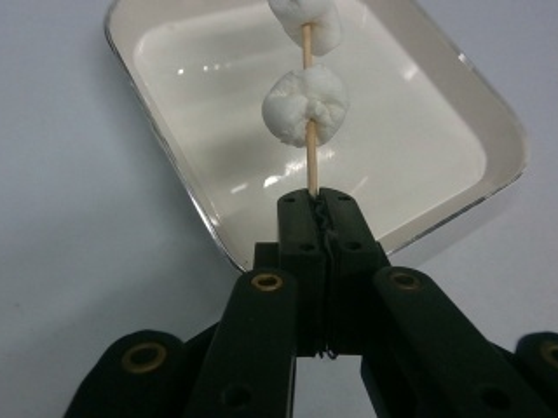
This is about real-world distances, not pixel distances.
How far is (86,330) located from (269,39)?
0.15m

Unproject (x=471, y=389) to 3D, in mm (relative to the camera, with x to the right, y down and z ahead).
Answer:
(24, 23, 47)

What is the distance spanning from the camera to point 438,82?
19.4 centimetres

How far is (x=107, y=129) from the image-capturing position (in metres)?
0.15

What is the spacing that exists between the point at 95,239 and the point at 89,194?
1.8 cm

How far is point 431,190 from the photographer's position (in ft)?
0.56

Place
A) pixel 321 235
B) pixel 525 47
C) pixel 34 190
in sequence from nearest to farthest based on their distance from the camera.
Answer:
1. pixel 321 235
2. pixel 34 190
3. pixel 525 47

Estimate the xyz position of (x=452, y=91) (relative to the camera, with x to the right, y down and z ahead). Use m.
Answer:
(0.087, -0.059, 0.190)

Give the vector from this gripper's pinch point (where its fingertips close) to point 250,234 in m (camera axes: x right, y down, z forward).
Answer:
(-0.020, 0.002, 0.030)

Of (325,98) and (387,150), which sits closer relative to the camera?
(325,98)

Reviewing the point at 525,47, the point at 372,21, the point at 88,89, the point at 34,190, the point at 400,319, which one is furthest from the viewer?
the point at 525,47

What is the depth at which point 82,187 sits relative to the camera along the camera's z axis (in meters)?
0.14

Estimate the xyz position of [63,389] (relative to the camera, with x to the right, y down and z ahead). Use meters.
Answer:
(-0.065, 0.054, 0.113)

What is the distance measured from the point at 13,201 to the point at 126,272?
0.159ft

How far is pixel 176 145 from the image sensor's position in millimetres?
152

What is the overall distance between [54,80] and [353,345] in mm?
157

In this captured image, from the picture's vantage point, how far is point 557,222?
0.18 m

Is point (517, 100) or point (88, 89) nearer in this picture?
point (88, 89)

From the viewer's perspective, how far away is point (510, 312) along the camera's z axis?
15.4cm

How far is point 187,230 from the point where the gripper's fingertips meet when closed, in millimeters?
51

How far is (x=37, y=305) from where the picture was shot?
0.12 meters

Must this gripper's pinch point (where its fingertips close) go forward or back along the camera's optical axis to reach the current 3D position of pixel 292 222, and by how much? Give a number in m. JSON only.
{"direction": "back", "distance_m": 0.024}

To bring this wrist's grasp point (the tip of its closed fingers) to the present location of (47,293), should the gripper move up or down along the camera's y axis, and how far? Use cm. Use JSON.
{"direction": "down", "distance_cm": 2.0}

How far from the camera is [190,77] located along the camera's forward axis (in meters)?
0.17

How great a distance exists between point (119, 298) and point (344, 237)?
0.278 ft

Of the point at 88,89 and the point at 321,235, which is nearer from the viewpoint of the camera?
the point at 321,235
